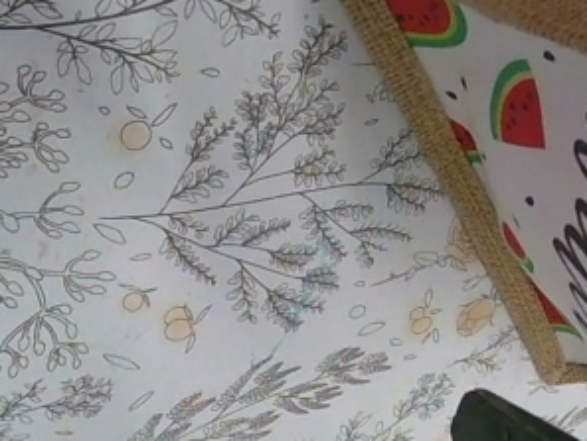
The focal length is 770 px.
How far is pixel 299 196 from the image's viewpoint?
0.831 feet

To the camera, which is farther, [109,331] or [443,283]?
[443,283]

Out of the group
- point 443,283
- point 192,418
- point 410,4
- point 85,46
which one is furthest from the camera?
point 443,283

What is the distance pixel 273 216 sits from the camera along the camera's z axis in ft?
0.83

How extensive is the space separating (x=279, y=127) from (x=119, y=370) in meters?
0.10

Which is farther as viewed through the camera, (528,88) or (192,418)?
(192,418)

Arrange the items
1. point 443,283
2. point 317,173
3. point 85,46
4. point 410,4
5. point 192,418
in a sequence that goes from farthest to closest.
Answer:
1. point 443,283
2. point 192,418
3. point 317,173
4. point 410,4
5. point 85,46

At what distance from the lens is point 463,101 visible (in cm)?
24.7

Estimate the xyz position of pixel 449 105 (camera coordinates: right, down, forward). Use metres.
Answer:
(0.050, -0.036, 0.256)

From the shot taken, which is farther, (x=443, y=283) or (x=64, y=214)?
(x=443, y=283)

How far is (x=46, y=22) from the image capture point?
19.8 cm

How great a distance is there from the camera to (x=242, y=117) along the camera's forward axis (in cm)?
23.3

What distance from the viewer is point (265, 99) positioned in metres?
0.23

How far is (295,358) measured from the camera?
0.28 m

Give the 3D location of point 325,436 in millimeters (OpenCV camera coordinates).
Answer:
(13, 87, 305)

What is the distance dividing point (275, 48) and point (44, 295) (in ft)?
0.33

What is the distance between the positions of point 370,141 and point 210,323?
0.08m

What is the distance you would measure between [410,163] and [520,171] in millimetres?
52

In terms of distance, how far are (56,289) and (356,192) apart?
0.339ft

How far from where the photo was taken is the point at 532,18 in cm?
16.7

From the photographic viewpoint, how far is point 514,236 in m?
0.26

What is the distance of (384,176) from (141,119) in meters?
0.09

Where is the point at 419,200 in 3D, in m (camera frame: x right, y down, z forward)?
(0.044, -0.006, 0.276)
